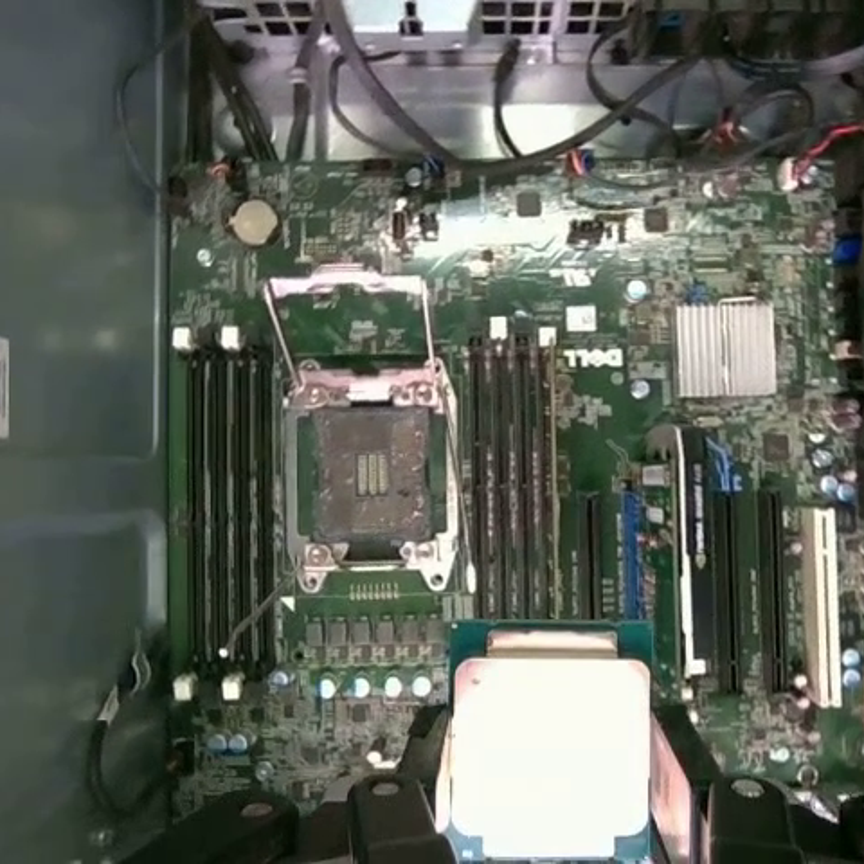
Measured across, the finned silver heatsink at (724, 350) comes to 45 millimeters.
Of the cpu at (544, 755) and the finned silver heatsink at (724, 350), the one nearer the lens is the cpu.
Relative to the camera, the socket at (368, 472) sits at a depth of 315 millimeters.
